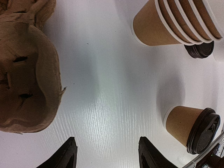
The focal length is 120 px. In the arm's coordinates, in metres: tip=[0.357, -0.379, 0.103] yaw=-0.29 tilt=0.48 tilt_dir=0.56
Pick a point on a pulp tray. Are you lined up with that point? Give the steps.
Pulp tray: at (28, 76)
Spot straight below the gripper: (88, 110)
Gap right in the picture ≈ -0.082 m
Gap up in the picture ≈ 0.057 m
Picture right, in the arm's axes = (cos(yaw), sin(yaw)) = (cos(-0.29), sin(-0.29)) = (0.958, -0.286)
Picture up, in the arm's axes = (-sin(yaw), cos(yaw)) = (0.286, 0.958)
Move = gap right * picture right + gap up * picture up = -0.082 * (0.958, -0.286) + 0.057 * (0.286, 0.958) = (-0.062, 0.078) m
New position = tip + move = (0.357, -0.379) + (-0.062, 0.078) = (0.295, -0.301) m
Distance to move = sqrt((-0.062)^2 + 0.078^2) = 0.100 m
Lined up (within 0.02 m)? 0.100 >= 0.02, so no
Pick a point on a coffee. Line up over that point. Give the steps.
Coffee: at (192, 129)
Spot straight below the gripper: (88, 110)
Gap right in the picture ≈ 0.143 m
Gap up in the picture ≈ -0.027 m
Picture right, in the arm's axes = (cos(yaw), sin(yaw)) = (cos(-0.29), sin(-0.29)) = (0.958, -0.286)
Picture up, in the arm's axes = (-sin(yaw), cos(yaw)) = (0.286, 0.958)
Move = gap right * picture right + gap up * picture up = 0.143 * (0.958, -0.286) + (-0.027) * (0.286, 0.958) = (0.129, -0.067) m
New position = tip + move = (0.357, -0.379) + (0.129, -0.067) = (0.486, -0.446) m
Distance to move = sqrt(0.129^2 + (-0.067)^2) = 0.145 m
Lined up before the move (within 0.02 m)? 0.145 >= 0.02, so no
